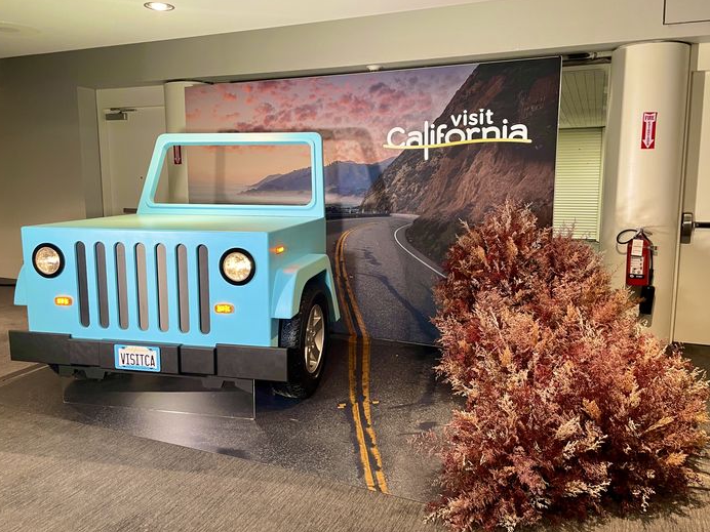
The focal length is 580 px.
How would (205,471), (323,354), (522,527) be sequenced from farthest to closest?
(323,354)
(205,471)
(522,527)

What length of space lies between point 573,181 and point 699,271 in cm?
799

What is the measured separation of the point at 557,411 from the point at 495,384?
30 cm

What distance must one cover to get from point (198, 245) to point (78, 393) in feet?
5.22

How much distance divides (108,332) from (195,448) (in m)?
0.90

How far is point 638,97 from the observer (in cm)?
456

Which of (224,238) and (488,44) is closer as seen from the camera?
(224,238)

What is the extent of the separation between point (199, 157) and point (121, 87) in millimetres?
1486

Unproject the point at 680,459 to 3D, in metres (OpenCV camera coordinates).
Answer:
(1.43, 0.85, 2.57)

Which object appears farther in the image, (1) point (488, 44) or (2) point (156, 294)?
(1) point (488, 44)

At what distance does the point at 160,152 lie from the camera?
4.74 metres

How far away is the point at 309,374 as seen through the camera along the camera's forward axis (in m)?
3.85

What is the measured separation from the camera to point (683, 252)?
4986 mm

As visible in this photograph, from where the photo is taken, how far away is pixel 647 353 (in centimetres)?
281

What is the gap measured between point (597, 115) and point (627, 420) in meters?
9.96

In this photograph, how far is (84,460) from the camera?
3050 mm

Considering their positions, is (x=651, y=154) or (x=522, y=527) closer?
(x=522, y=527)

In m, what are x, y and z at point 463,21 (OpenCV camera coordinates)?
(0.91, -2.06, 4.86)

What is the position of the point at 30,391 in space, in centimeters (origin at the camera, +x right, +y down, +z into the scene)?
(-228, 88, 405)

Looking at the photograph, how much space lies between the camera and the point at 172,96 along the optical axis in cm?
619

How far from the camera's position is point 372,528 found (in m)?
2.47

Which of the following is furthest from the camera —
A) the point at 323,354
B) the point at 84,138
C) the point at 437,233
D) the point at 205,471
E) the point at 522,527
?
the point at 84,138

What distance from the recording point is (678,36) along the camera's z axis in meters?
4.35
